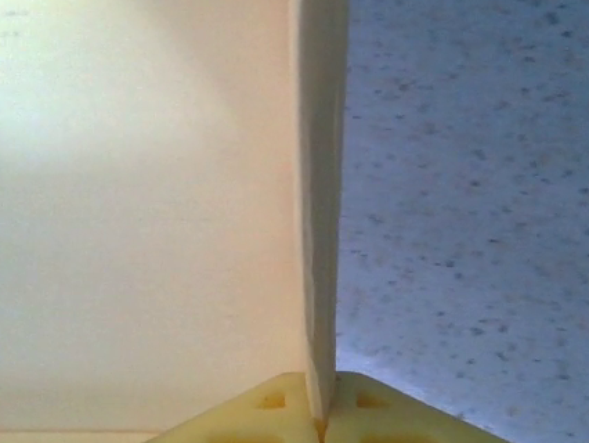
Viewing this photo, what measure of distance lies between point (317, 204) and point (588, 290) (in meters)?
0.146

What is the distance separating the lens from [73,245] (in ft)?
0.370

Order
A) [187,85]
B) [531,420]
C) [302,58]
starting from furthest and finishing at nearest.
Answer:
1. [531,420]
2. [187,85]
3. [302,58]

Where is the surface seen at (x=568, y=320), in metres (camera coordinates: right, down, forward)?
(0.093, 0.033, 0.180)

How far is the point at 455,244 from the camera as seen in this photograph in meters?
0.204

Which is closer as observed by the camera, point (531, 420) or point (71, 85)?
point (71, 85)

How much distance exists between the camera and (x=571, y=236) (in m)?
0.178

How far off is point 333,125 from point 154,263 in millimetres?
62

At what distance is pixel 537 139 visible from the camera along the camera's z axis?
18.3cm

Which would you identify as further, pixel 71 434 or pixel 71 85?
pixel 71 434

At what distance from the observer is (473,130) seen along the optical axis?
19.7 cm

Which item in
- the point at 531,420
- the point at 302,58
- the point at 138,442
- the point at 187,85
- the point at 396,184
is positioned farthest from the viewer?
the point at 396,184

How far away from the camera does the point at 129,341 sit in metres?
0.119

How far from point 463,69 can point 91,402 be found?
163mm

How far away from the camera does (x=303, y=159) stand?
66mm

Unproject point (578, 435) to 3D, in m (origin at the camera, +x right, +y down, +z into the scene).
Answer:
(0.096, 0.072, 0.180)

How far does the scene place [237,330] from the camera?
11.7 cm

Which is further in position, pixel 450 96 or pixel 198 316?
pixel 450 96

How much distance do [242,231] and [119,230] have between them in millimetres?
25

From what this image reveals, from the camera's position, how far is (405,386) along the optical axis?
0.722 feet

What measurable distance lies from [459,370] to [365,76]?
0.123 metres

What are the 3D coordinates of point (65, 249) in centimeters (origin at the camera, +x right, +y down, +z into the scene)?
(-4.7, 0.6, 11.3)

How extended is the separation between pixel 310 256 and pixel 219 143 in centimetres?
4.4
